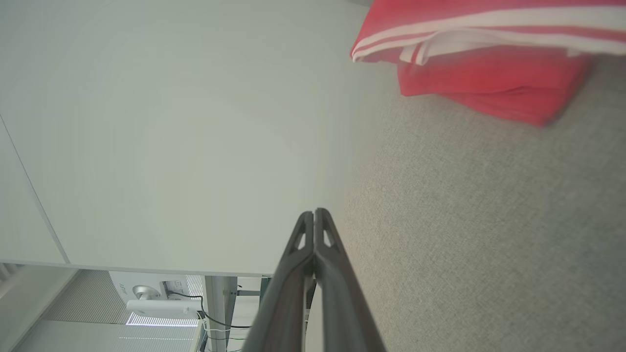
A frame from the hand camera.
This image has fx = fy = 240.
Guess how far the spot at (567, 164) is from the lens. Answer in centimeters. A rough figure will do. Answer: 11 cm
how far away is the garment at pixel (479, 74) from the camera in this shot
Answer in centimeters. A rough figure will do. Answer: 14 cm
Please report the distance between the lens and the spot at (162, 236). Answer in centimeters. A rough figure will do. Answer: 75 cm
Depth-wise, which is further back, the spot at (96, 102) or the spot at (377, 266)? Answer: the spot at (96, 102)
Is the spot at (284, 166) in excess of 40 cm from the lens? True or false? Answer: true
distance from camera to the spot at (219, 125)? Answer in centimeters. A rough figure will do. Answer: 64 cm
What's the depth to the spot at (71, 16)? Answer in centimeters. A rough figure will do. Answer: 45 cm
